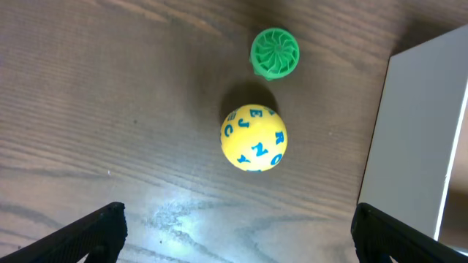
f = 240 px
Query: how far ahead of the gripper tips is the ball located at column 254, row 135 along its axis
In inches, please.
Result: approximately 4.4 in
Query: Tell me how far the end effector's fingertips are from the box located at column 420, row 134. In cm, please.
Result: approximately 20.4 cm
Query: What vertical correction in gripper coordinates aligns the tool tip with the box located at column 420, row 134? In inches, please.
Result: down 0.9 in
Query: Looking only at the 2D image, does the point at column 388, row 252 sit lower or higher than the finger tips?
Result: lower
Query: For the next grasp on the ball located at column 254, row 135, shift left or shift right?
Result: right
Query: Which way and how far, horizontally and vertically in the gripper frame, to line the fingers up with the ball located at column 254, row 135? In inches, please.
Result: right 0.6 in, down 0.8 in
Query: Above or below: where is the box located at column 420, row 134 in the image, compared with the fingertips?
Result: above
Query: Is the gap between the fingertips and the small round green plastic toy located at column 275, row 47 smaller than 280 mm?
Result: yes
